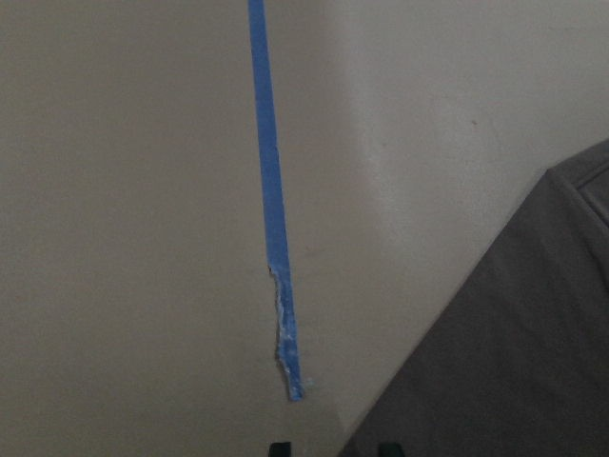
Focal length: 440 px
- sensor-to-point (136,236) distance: 8.1 inches
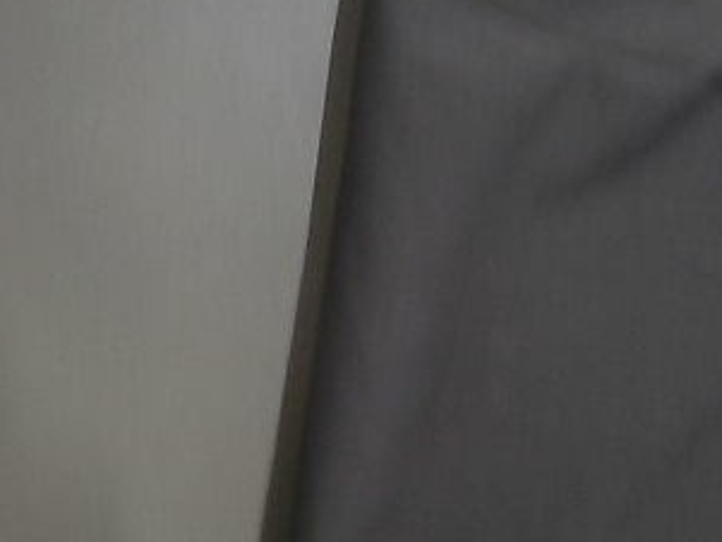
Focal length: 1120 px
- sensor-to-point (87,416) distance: 8.8 inches
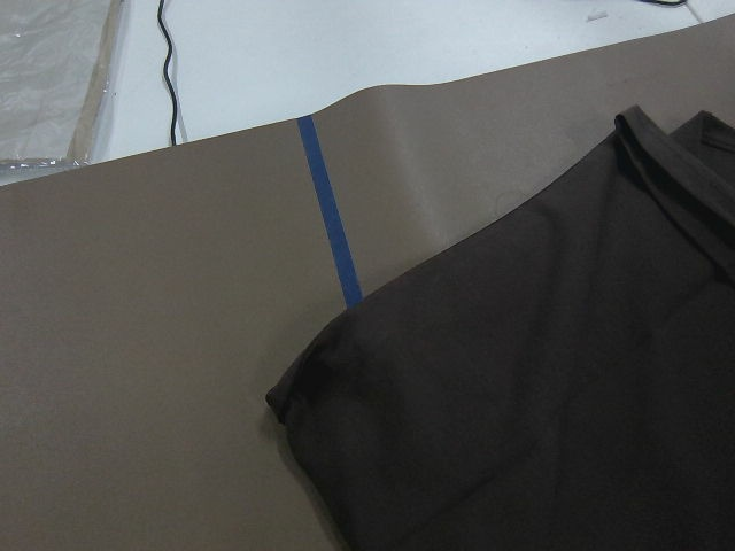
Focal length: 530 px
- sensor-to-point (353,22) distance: 21.4 inches
